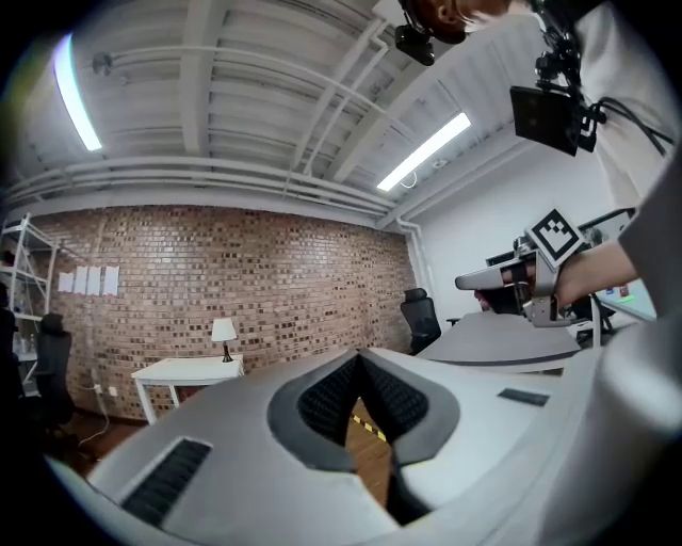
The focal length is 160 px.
[request] Is the spot at (230, 154) more in the foreground than the spot at (441, 176)?
[reply] Yes.
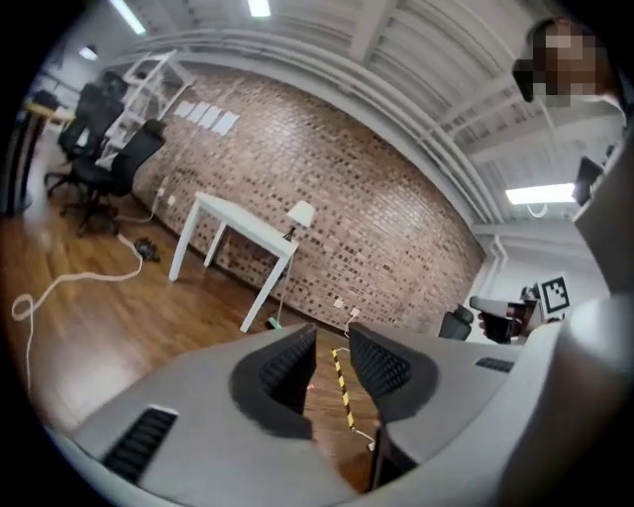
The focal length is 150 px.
[request] Is the spot at (244, 309) more in the foreground than the spot at (370, 267)?
[reply] Yes.
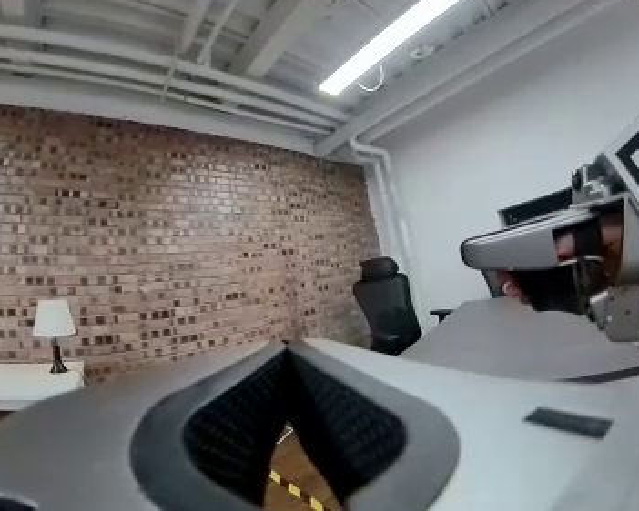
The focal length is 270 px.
[request] Is the spot at (445, 359) more in the foreground than the spot at (343, 415)?
[reply] No.
